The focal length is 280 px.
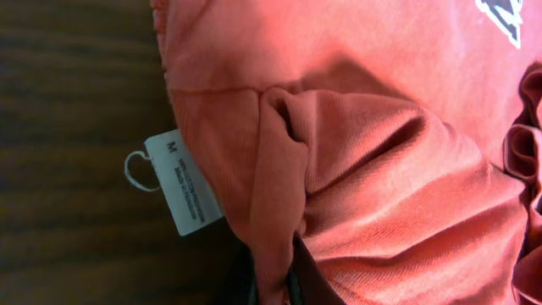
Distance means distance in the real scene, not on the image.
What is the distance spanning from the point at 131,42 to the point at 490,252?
187 millimetres

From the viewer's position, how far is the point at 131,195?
0.266ft

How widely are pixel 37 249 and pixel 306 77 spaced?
3.85 inches

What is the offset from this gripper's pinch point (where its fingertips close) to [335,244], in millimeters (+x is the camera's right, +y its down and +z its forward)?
(24, -1, 4)

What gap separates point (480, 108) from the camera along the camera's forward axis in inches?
5.90

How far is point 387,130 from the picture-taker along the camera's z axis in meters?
0.10

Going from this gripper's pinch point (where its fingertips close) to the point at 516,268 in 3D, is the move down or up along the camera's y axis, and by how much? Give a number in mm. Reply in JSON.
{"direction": "down", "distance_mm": 36}

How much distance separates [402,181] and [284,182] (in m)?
0.05

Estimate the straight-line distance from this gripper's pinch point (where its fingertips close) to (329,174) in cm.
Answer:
3.3

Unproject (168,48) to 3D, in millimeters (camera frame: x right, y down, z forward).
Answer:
(-32, -32, 83)

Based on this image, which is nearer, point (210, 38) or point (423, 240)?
point (210, 38)

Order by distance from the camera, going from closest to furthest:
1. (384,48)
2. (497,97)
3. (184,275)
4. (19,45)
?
(19,45)
(184,275)
(384,48)
(497,97)

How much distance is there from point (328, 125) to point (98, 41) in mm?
75

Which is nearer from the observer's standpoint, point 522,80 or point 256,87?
point 256,87

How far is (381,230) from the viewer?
0.11 metres

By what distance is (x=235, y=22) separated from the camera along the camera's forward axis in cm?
9.0

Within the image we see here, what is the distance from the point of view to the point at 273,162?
0.09m

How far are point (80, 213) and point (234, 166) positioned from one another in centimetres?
4.5

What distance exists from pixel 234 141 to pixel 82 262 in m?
0.06

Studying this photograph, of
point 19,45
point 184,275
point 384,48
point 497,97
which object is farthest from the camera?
point 497,97

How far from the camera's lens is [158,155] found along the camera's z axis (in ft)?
0.28

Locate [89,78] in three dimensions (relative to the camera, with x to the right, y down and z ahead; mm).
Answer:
(-51, -21, 75)

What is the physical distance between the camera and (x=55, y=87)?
0.07 metres

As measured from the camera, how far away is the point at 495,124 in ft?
0.52

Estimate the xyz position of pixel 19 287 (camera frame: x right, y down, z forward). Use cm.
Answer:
(-6.5, 3.5, 7.0)

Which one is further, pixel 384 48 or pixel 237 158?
pixel 384 48

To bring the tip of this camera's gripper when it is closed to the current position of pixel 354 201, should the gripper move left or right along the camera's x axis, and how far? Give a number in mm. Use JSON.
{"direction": "right", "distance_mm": 30}
